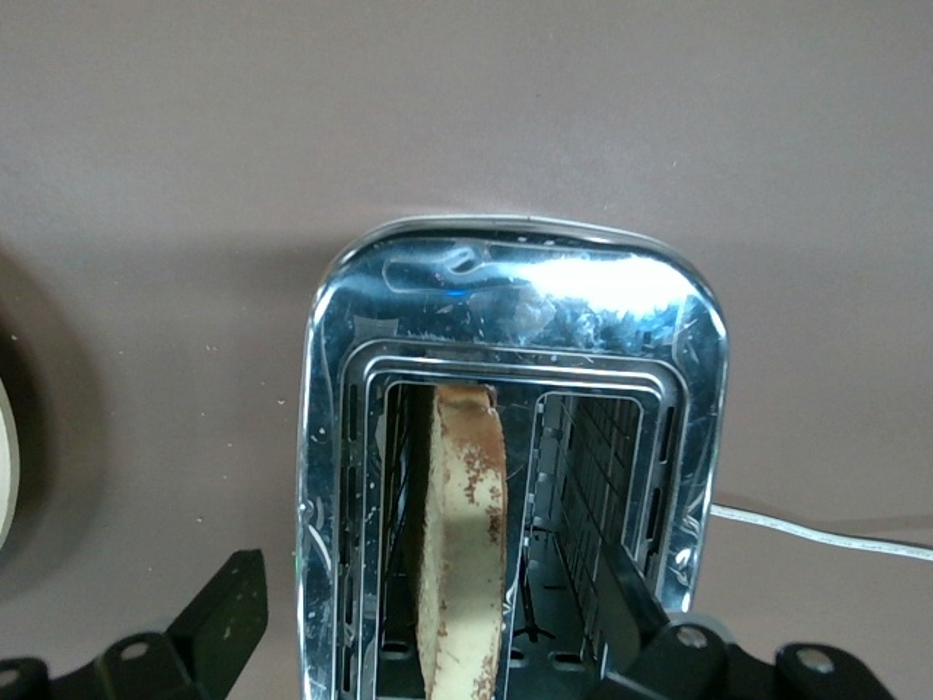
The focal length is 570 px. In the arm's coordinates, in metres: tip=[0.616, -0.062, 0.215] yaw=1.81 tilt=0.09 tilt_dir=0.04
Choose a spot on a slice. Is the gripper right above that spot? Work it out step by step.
Slice: pixel (461, 565)
Spot straight below the gripper: (433, 553)
Gap right in the image: about 0.009 m
Gap up in the image: about -0.002 m
Image right, in the arm's axes = (cos(yaw), sin(yaw)) = (cos(1.81), sin(1.81)) = (-0.237, 0.972)
Image up, in the arm's axes = (-sin(yaw), cos(yaw)) = (-0.972, -0.237)
Move = gap right * image right + gap up * image up = 0.009 * (-0.237, 0.972) + (-0.002) * (-0.972, -0.237) = (0.000, 0.009) m
New position = tip + move = (0.616, -0.062) + (0.000, 0.009) = (0.616, -0.053) m
Length of the move = sqrt(0.000^2 + 0.009^2) = 0.009 m
Lined up (within 0.02 m)? 0.009 < 0.02, so yes
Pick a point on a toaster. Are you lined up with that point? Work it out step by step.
Toaster: pixel (591, 331)
Spot straight below the gripper: (433, 553)
Gap right in the image: about 0.052 m
Gap up in the image: about 0.059 m
Image right, in the arm's axes = (cos(yaw), sin(yaw)) = (cos(1.81), sin(1.81)) = (-0.237, 0.972)
Image up, in the arm's axes = (-sin(yaw), cos(yaw)) = (-0.972, -0.237)
Move = gap right * image right + gap up * image up = 0.052 * (-0.237, 0.972) + 0.059 * (-0.972, -0.237) = (-0.070, 0.037) m
New position = tip + move = (0.616, -0.062) + (-0.070, 0.037) = (0.546, -0.025) m
Length of the move = sqrt((-0.070)^2 + 0.037^2) = 0.079 m
Lined up (within 0.02 m)? 0.079 >= 0.02, so no
